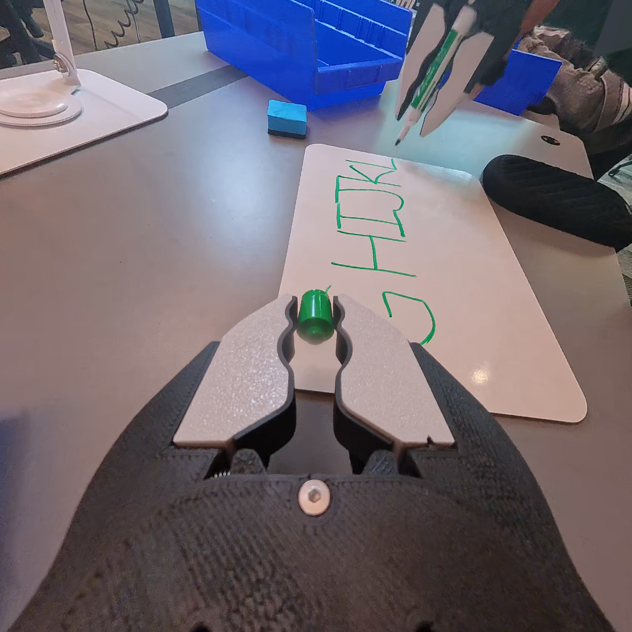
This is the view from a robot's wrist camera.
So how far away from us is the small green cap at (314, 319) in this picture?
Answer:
Depth: 122mm.
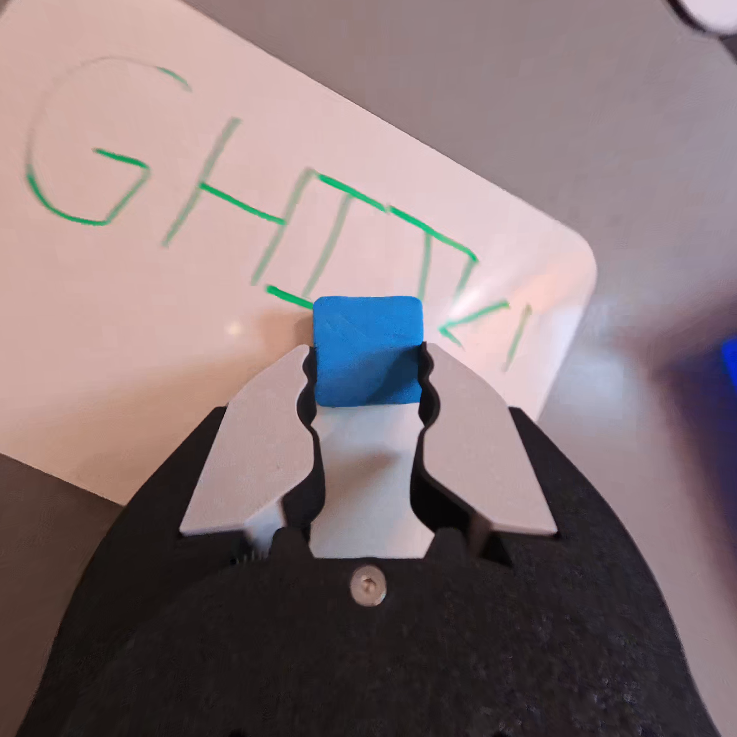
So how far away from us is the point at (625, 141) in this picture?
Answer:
Depth: 186mm.
